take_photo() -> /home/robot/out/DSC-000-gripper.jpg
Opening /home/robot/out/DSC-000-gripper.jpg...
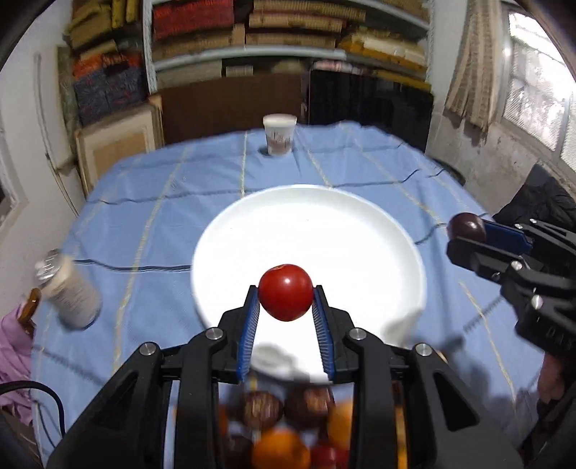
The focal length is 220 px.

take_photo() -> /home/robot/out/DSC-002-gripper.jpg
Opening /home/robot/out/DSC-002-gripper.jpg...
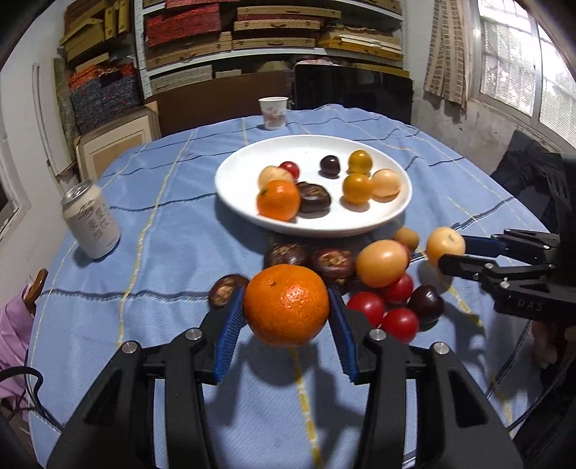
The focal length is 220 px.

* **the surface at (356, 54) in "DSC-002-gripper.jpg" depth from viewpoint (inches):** 43.5
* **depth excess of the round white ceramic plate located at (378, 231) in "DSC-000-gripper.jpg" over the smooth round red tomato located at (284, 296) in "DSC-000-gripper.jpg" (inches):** 6.9
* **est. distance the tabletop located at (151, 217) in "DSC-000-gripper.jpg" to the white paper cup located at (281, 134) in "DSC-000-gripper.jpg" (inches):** 11.8
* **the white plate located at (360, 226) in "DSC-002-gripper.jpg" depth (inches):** 7.3
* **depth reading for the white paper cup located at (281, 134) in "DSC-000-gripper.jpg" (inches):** 16.9
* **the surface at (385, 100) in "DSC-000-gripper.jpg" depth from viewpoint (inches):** 44.2
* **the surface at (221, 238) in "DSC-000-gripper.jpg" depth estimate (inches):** 10.2
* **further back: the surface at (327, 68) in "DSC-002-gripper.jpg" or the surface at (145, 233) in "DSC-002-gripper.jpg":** surface at (327, 68) in "DSC-002-gripper.jpg"
